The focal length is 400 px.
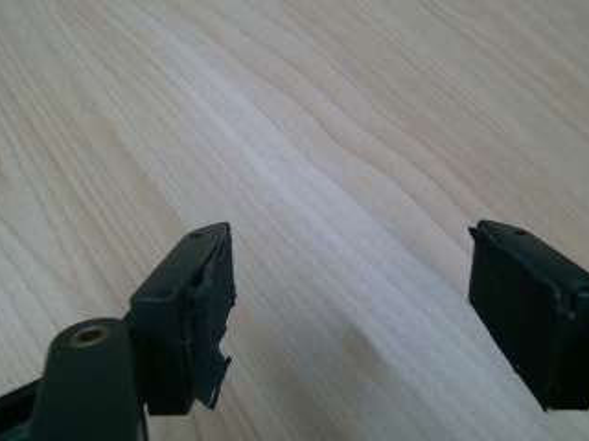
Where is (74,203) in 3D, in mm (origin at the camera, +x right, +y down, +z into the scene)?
(-74, -6, 140)

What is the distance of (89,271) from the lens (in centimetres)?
13.1

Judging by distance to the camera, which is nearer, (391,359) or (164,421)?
(164,421)

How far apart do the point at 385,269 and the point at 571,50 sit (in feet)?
0.607

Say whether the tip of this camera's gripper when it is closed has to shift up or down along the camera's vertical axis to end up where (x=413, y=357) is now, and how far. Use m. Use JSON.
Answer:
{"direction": "down", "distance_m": 0.040}

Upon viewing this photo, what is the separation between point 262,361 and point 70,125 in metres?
0.110

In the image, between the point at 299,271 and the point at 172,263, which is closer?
the point at 172,263

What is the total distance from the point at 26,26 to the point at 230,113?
9.0 cm

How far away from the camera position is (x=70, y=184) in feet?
0.467

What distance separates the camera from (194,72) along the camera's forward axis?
0.561ft

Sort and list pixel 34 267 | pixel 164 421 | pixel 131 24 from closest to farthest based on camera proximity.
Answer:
pixel 164 421 → pixel 34 267 → pixel 131 24

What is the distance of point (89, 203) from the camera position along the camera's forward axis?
0.140 metres

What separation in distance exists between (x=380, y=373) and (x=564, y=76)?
191 millimetres

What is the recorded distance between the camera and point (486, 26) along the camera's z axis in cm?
21.5

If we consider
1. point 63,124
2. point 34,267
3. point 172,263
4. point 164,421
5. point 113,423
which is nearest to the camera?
point 113,423

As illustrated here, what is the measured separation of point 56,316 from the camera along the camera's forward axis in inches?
4.88

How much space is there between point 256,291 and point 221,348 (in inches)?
0.83

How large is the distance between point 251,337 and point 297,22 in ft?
0.490

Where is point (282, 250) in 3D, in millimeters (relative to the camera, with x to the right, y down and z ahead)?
(-4, 11, 142)

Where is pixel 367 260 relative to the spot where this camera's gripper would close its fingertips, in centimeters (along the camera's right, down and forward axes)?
(1.1, 0.8, 3.4)

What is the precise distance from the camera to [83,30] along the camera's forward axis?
172 millimetres

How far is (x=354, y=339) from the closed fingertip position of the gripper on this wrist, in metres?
0.039

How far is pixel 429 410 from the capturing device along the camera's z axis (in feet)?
0.414

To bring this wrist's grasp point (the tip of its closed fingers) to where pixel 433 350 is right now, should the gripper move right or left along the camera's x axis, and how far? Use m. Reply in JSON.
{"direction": "right", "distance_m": 0.032}

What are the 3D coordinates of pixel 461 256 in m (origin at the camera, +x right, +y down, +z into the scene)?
(0.065, 0.014, 0.151)

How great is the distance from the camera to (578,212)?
16.8cm
